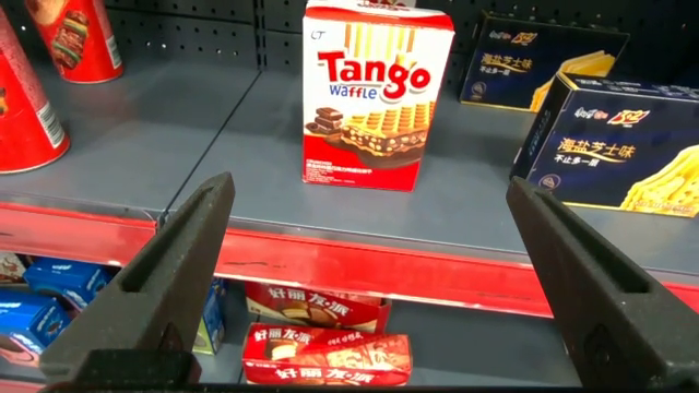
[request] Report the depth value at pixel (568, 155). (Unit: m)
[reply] Around 0.285 m.
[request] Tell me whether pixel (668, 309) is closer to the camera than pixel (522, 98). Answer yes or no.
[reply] yes
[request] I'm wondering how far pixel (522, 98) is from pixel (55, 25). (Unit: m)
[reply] roughly 0.539 m
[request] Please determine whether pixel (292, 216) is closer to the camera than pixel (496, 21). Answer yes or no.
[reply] yes
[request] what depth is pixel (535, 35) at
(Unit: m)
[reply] It's roughly 0.398 m from the lens.
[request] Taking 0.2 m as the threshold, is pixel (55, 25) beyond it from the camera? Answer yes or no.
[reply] yes
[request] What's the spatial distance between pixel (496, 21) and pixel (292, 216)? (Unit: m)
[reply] It comes to 0.317 m.
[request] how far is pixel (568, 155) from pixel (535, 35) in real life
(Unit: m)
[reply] Estimated: 0.190 m.
